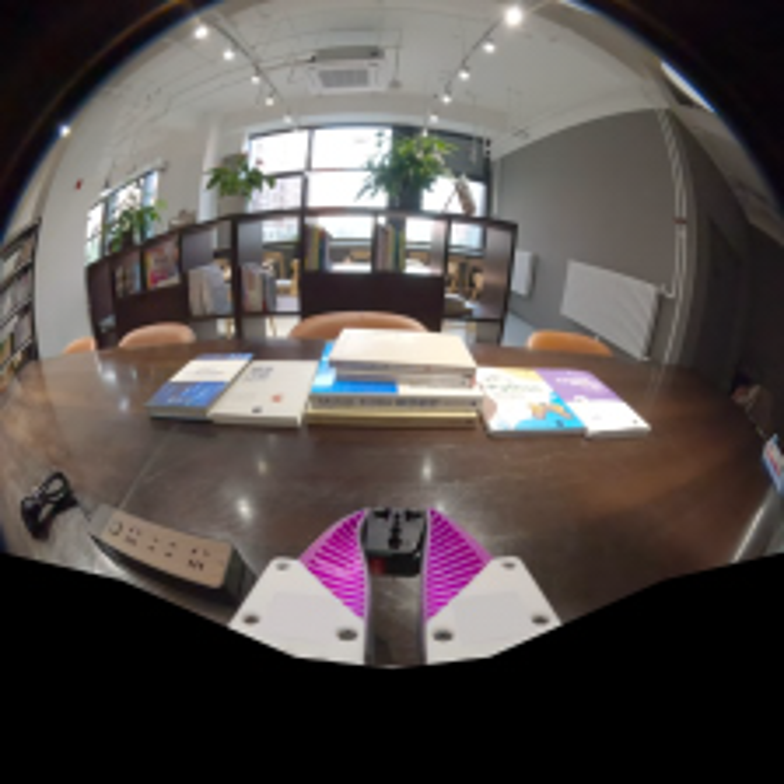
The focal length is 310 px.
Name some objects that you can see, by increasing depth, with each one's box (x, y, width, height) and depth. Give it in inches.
book: [312, 343, 171, 67]; 18.3 in
book: [304, 406, 172, 21]; 18.4 in
book: [539, 368, 112, 70]; 19.9 in
book: [147, 354, 105, 66]; 19.9 in
book: [206, 360, 112, 67]; 20.0 in
book: [329, 329, 147, 49]; 20.7 in
book: [476, 368, 108, 70]; 21.7 in
orange chair: [119, 322, 77, 28]; 32.8 in
orange chair: [290, 312, 137, 28]; 34.7 in
orange chair: [525, 329, 87, 28]; 36.9 in
green potted plant: [357, 133, 98, 73]; 53.1 in
green potted plant: [206, 154, 70, 46]; 55.0 in
book: [144, 238, 34, 52]; 57.5 in
white radiator: [560, 262, 98, 98]; 89.5 in
white radiator: [511, 252, 25, 46]; 169.8 in

